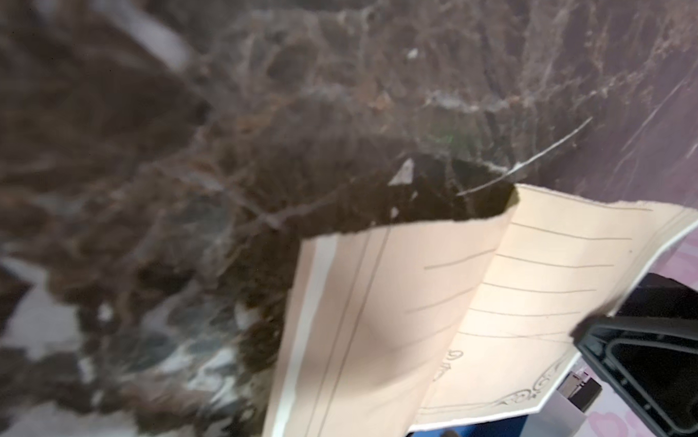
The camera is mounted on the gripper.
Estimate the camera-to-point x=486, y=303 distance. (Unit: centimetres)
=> ~13.1 cm
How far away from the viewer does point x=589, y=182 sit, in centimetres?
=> ~14.1 cm
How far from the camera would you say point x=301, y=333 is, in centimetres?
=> ~7.8 cm
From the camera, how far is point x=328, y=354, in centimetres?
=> ~8.6 cm
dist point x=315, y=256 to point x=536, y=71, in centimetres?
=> ~6.9 cm
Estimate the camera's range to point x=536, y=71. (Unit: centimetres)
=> ~8.9 cm
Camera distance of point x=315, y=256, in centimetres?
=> ~7.1 cm
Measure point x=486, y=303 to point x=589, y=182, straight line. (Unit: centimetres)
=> ~6.2 cm
